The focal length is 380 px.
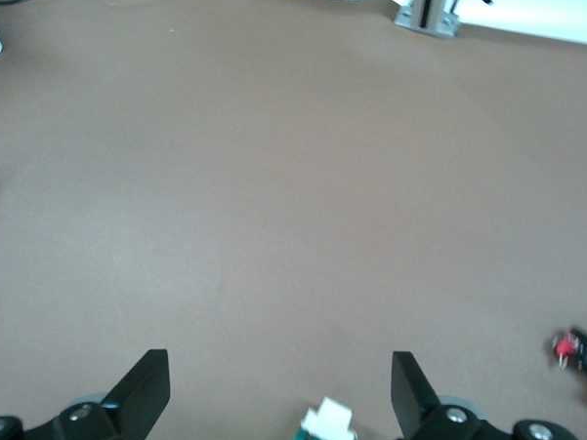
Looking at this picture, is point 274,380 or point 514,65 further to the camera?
point 514,65

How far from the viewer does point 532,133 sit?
0.42 m

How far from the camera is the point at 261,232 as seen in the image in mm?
410

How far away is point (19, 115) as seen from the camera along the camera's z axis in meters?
0.54

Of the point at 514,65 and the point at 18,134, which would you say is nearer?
the point at 514,65

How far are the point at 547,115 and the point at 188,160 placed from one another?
42.8 centimetres

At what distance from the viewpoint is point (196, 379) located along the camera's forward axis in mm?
348

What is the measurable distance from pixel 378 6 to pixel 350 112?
0.20 meters

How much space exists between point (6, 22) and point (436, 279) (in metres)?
0.78

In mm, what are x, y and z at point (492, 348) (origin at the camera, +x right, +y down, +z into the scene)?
(177, 115, 327)

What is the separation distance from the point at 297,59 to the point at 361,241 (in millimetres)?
285

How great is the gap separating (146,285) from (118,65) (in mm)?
354

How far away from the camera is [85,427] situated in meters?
0.10

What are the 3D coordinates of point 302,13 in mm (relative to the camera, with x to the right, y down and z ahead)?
(13, -308, 567)

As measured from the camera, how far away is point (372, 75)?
1.615 feet

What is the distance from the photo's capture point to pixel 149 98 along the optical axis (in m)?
0.53

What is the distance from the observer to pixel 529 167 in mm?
404

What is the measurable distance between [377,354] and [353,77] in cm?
34.6

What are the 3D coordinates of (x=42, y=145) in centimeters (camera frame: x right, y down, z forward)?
(-33.3, -9.8, 51.0)

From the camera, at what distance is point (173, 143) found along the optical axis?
48.2 centimetres

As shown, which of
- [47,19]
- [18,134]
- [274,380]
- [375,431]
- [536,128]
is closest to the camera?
[375,431]

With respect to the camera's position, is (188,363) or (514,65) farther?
(514,65)

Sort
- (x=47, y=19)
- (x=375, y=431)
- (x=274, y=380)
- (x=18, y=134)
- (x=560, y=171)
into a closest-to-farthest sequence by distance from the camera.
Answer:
(x=375, y=431)
(x=274, y=380)
(x=560, y=171)
(x=18, y=134)
(x=47, y=19)
